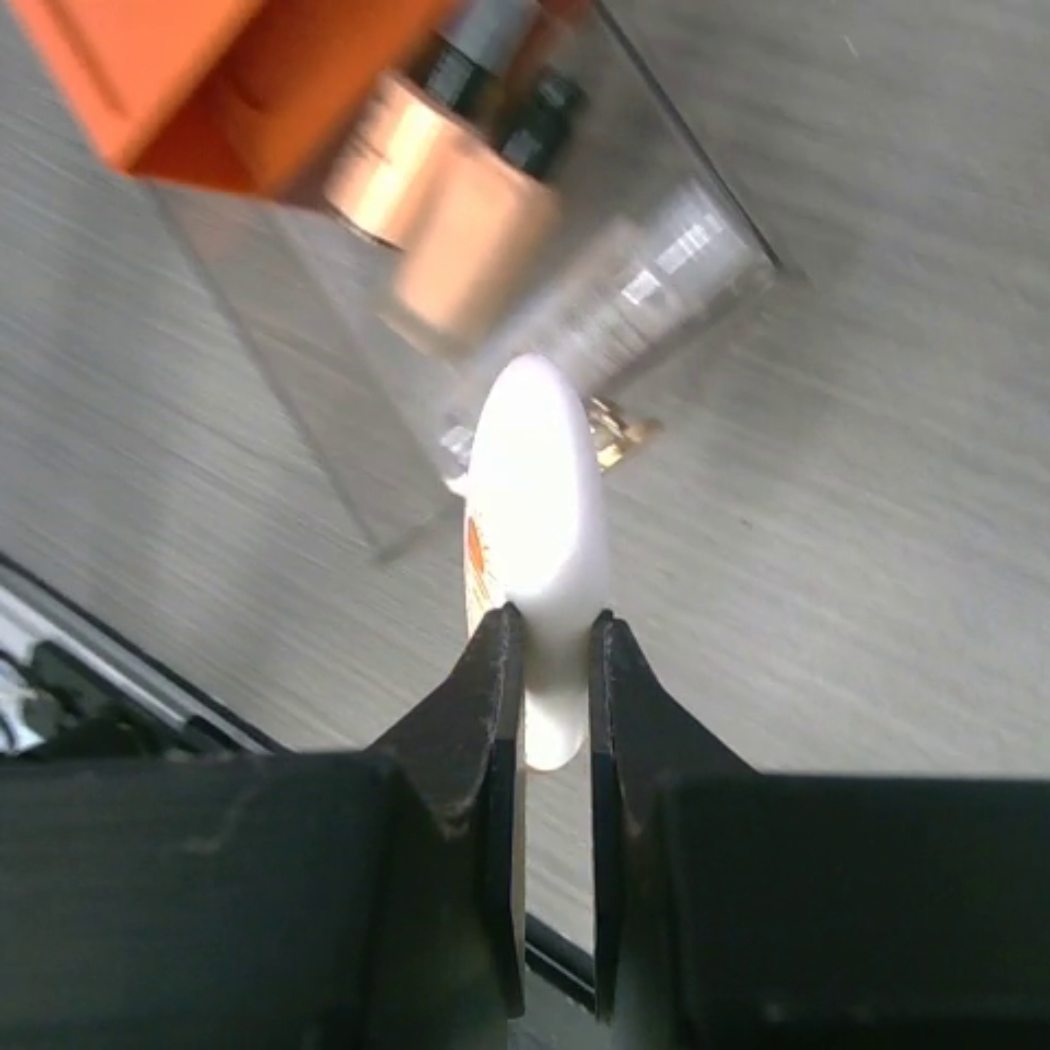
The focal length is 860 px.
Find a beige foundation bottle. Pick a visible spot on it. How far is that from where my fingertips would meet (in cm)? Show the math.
Where the fingertips would meet: at (564, 627), depth: about 14.9 cm
Beige foundation bottle: at (493, 213), depth: about 28.5 cm
Forward = object depth - fingertip depth = 28.5 - 14.9 = 13.6 cm
Right of the fingertips: about -2.6 cm
Down from the fingertips: about -12.2 cm
Distance = sqrt(forward^2 + right^2 + down^2) = sqrt(13.6^2 + (-2.6)^2 + (-12.2)^2) = 18.5 cm
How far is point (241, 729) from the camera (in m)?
0.523
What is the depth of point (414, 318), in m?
0.336
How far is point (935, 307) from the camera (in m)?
0.331
